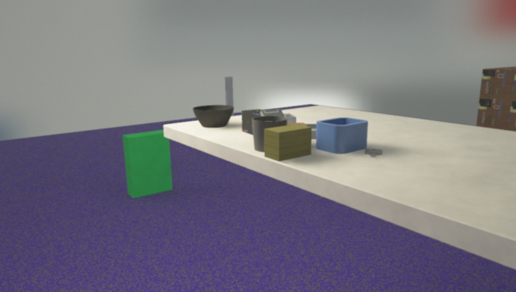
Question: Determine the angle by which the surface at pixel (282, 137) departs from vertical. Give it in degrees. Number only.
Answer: 0

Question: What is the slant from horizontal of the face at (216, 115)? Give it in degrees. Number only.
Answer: 70

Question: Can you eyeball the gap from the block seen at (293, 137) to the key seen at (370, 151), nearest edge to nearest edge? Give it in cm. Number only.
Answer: 8.7

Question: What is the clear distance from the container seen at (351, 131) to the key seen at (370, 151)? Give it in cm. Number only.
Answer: 0.9

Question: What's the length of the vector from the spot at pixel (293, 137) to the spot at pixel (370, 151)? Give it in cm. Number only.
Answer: 13.4

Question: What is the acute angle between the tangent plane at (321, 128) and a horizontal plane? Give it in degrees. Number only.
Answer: 90

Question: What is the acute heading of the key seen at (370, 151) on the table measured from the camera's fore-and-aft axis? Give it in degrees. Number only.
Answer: 19

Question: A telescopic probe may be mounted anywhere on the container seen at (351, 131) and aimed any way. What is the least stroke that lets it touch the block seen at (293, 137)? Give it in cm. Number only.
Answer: 3.3

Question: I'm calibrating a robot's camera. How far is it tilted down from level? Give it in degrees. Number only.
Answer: 13

